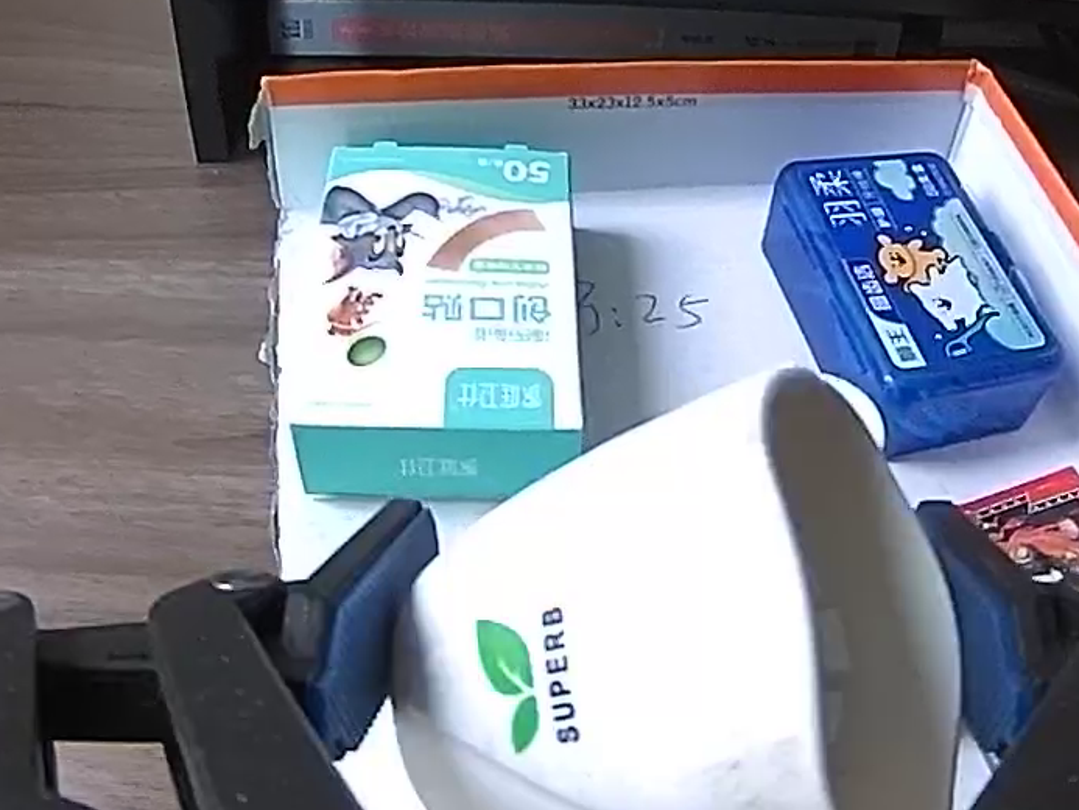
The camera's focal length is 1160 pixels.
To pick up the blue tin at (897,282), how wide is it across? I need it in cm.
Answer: About 6.3 centimeters, judging by the image.
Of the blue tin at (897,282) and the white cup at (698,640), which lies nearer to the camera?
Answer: It's the white cup.
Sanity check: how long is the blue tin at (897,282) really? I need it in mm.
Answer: My estimate is 92 millimeters.
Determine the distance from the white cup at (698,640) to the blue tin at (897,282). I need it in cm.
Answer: Roughly 22.5 centimeters in a straight line.
